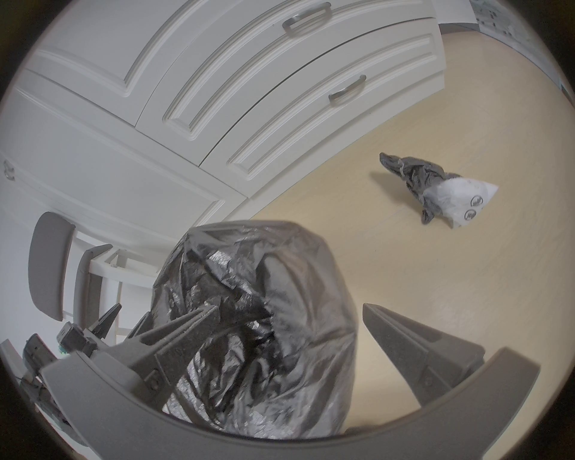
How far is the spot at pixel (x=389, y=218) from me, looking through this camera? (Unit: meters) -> Around 0.300 meters
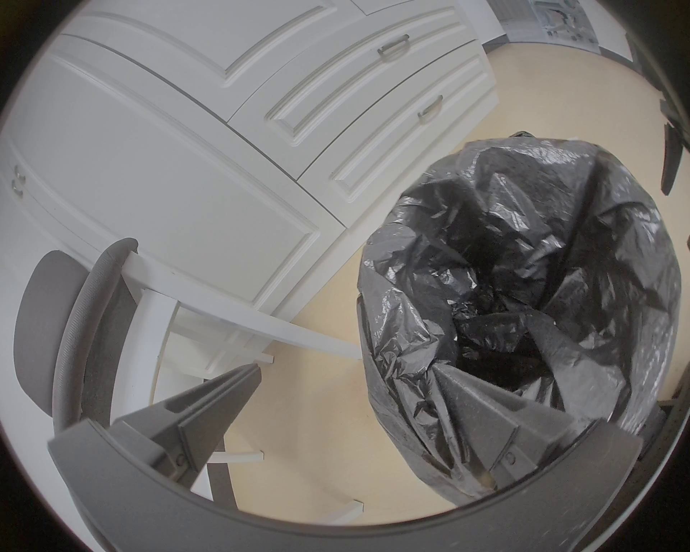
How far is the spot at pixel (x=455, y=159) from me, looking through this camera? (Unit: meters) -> Around 0.122 meters
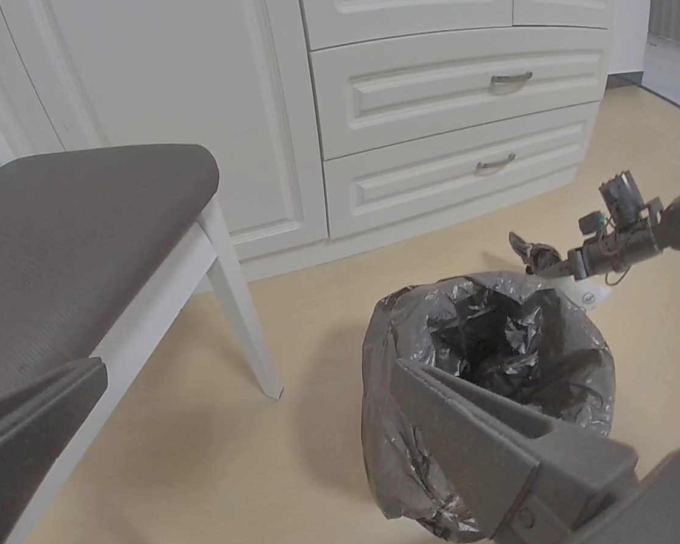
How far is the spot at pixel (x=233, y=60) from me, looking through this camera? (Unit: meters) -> Around 0.344 meters
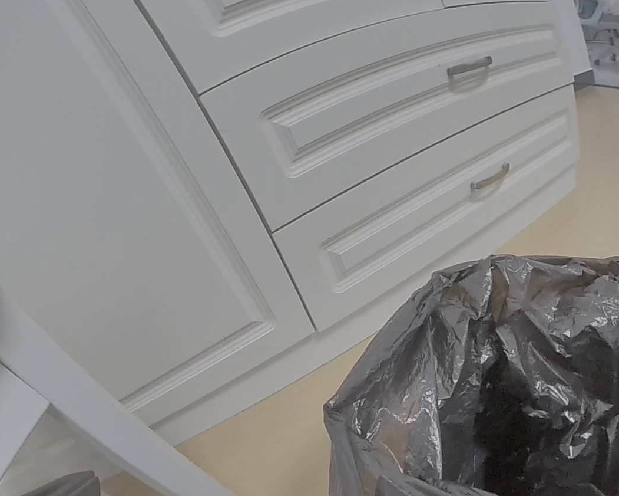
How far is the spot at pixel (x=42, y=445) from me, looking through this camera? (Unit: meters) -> Around 0.310 meters
